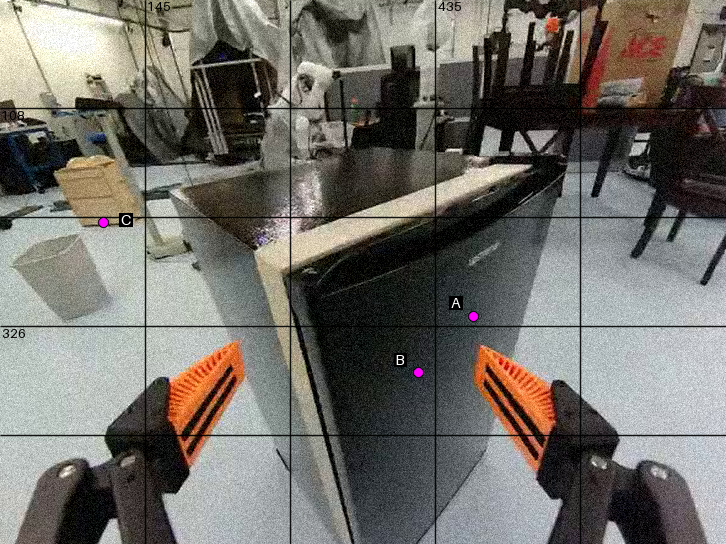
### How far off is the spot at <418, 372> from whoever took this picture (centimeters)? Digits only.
35.6

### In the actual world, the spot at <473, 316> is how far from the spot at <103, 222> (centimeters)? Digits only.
389.4

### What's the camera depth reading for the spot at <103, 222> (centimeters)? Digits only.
302.2

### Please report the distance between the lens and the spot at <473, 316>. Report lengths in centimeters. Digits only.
40.6

